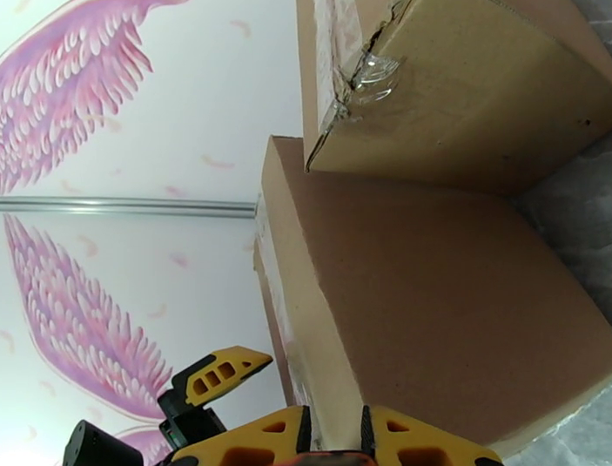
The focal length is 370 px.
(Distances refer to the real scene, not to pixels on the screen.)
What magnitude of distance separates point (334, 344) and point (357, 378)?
0.02 metres

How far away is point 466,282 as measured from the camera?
16.1cm

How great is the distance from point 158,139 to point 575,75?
2.197 ft

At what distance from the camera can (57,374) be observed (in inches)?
26.54

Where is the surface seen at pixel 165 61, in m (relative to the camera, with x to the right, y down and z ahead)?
(-0.209, -0.249, 0.462)

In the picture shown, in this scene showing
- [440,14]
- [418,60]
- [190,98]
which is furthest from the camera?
[190,98]

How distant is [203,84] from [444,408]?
0.54 m

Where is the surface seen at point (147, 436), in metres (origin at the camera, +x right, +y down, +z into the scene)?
(-0.381, 0.469, 0.690)

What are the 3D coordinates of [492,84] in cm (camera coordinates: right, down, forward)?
(7.9, -6.5, 13.3)

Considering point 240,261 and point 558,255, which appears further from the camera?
point 240,261

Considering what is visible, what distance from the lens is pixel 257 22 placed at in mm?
414

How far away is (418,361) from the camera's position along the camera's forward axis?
0.417ft

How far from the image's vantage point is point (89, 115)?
0.54 metres

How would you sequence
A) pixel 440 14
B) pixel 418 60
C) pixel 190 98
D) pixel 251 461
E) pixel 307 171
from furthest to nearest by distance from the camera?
pixel 190 98 > pixel 307 171 > pixel 418 60 > pixel 440 14 > pixel 251 461

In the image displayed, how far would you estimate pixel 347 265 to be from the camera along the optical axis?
0.521 ft

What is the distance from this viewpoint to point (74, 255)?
0.78 m

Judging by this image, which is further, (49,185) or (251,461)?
(49,185)

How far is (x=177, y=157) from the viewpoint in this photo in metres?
0.70

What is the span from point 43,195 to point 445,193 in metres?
0.98

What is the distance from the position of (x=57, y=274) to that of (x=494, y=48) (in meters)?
0.97

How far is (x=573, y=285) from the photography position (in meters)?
0.17

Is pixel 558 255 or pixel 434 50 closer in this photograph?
pixel 434 50

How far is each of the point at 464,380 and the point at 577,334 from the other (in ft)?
0.26
